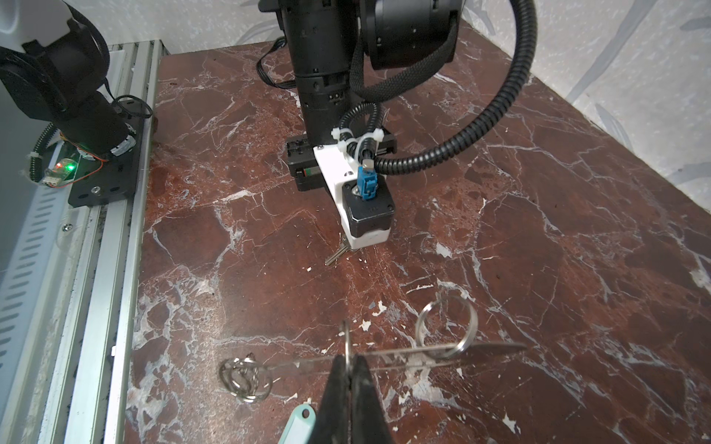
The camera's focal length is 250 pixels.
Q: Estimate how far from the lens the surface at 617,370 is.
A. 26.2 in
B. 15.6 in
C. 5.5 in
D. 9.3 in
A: D. 9.3 in
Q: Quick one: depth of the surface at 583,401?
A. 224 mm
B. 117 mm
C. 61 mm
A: A. 224 mm
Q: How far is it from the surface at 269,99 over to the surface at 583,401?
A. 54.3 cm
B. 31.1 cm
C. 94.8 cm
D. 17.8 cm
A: A. 54.3 cm
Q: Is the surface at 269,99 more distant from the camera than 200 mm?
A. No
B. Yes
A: B. Yes
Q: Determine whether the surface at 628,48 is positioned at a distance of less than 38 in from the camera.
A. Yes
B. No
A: A. Yes
